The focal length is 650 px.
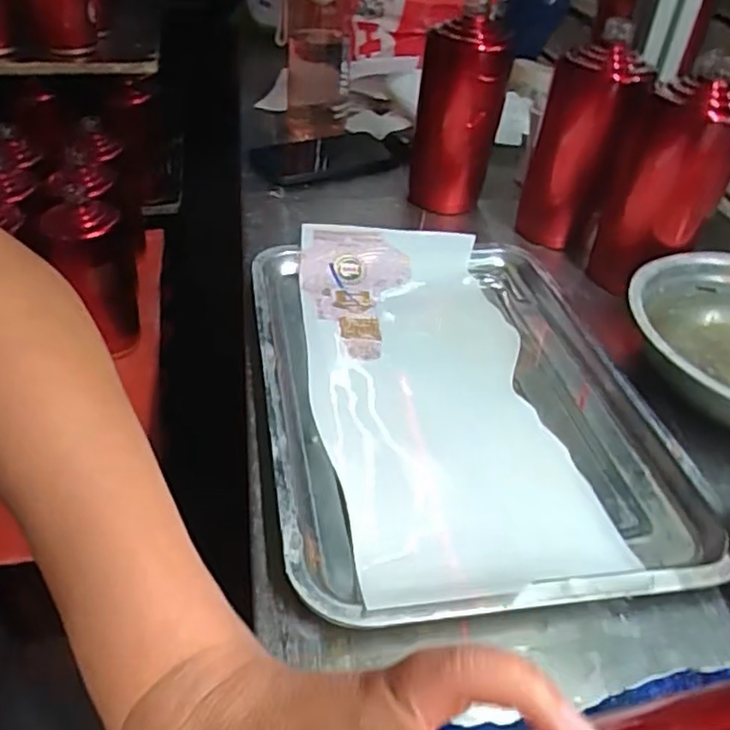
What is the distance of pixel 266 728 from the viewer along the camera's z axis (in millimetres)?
190

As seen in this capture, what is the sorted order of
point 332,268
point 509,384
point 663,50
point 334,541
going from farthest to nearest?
point 663,50
point 332,268
point 509,384
point 334,541

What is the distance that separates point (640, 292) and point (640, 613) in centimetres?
25.0

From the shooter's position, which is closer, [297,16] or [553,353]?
[553,353]

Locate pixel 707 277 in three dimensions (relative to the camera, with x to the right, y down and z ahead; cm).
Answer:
(28.9, -7.4, 55.6)

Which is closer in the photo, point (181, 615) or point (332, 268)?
point (181, 615)

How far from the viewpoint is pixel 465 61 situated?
1.992 ft

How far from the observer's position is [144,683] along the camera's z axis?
20.3 centimetres

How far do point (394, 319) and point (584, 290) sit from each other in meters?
0.200

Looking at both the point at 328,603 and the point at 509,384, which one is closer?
the point at 328,603

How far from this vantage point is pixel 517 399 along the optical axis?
1.543 ft

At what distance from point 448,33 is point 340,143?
23.7 cm

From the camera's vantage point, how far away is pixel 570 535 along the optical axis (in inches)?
14.90

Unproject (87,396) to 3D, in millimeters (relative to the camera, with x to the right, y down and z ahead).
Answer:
(-113, 13, 259)

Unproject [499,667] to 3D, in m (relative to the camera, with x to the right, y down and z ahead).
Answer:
(0.037, 0.084, 0.181)

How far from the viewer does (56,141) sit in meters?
0.931

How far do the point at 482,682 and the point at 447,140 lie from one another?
0.571 m

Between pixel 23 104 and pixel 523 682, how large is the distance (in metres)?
1.013

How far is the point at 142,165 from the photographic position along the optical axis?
0.988 m

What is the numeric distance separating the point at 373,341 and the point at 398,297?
6.1 cm

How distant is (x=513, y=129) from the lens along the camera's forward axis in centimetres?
82.6

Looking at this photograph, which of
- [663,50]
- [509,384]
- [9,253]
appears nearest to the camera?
[9,253]

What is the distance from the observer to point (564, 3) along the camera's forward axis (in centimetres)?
98.6
